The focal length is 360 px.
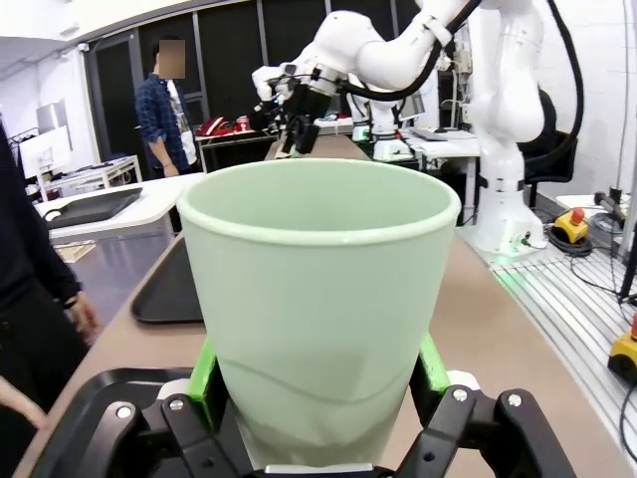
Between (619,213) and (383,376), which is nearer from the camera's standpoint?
(383,376)

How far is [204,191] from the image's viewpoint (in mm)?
108

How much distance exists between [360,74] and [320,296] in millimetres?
676

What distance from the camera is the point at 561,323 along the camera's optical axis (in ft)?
1.901

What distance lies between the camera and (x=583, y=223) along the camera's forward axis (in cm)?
82.7

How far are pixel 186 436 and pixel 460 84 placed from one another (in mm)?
4996

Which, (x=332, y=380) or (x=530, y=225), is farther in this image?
(x=530, y=225)

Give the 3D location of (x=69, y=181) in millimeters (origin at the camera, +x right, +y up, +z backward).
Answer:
(-2843, 725, -3385)

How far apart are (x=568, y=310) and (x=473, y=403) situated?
0.707m

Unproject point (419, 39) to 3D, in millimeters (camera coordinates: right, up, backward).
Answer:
(187, 379, -571)

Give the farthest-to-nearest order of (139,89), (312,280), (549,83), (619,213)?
(549,83), (139,89), (619,213), (312,280)

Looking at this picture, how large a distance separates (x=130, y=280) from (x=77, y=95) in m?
3.381

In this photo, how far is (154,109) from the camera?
2.103m

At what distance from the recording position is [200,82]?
4.372 metres

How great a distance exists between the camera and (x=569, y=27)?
2138 mm

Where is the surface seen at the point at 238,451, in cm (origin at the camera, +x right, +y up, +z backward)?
(-7.0, -18.1, -27.5)

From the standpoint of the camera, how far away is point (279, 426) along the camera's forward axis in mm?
100

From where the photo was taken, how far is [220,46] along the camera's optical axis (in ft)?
13.674

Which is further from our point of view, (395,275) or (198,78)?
(198,78)

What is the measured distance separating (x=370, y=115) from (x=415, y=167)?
15.09 inches

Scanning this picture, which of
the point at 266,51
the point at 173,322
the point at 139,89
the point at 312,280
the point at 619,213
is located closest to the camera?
the point at 312,280

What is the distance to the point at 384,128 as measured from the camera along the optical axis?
185.0 cm

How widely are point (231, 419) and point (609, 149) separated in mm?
3084
